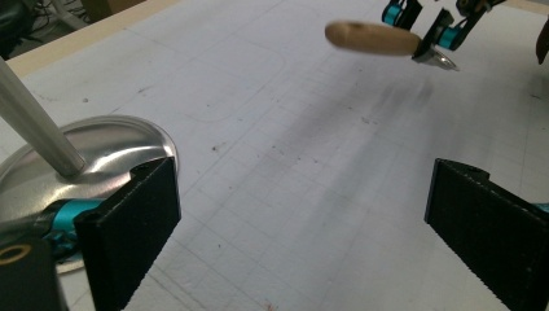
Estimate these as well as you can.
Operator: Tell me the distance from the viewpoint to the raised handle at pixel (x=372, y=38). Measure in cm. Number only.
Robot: 20
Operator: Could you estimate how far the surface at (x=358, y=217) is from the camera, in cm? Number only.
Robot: 21
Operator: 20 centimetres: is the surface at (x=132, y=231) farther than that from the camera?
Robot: no
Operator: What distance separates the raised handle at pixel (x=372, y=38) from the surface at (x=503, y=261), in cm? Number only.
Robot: 18
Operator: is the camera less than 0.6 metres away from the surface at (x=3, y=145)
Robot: yes
